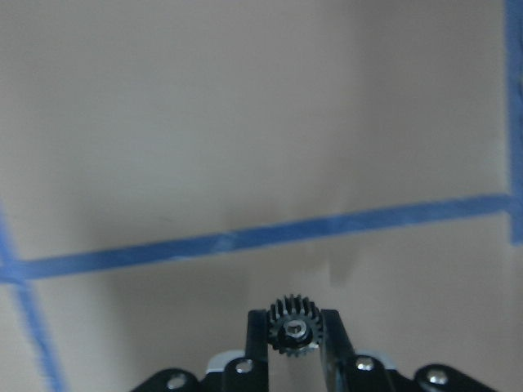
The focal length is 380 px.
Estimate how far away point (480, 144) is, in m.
0.193
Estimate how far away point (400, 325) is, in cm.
21.5
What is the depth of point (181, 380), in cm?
10.4
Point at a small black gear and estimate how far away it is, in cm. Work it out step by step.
Position in the image: (295, 318)
Opposite edges: (269, 326), (322, 324)
Apparent size = sqrt((322 - 269)**2 + (326 - 324)**2) = 53 px
Physical size ~ 2.0 cm
Distance from the camera = focal length * physical size / apparent size = 380 * 2.0 / 53 = 14.3 cm
